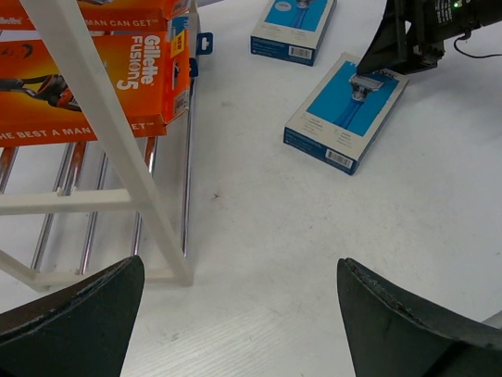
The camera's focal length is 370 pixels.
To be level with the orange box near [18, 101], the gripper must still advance 16.3 cm.
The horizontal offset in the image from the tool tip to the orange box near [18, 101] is 17.9 cm left.
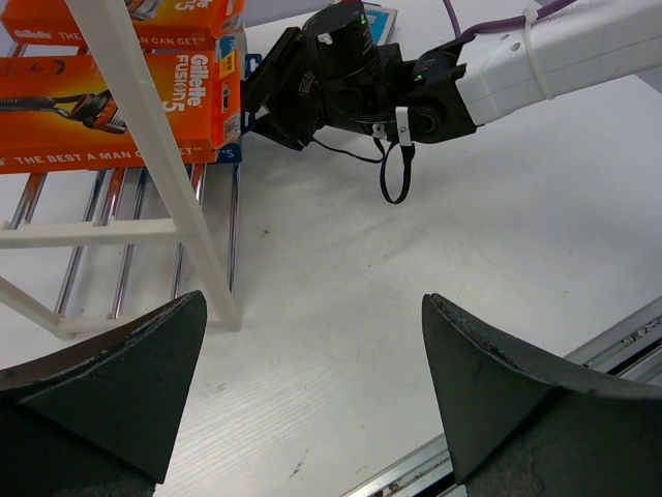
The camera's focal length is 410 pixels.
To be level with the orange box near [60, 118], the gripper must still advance 16.6 cm.
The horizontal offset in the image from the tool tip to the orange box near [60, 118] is 18.5 cm left.
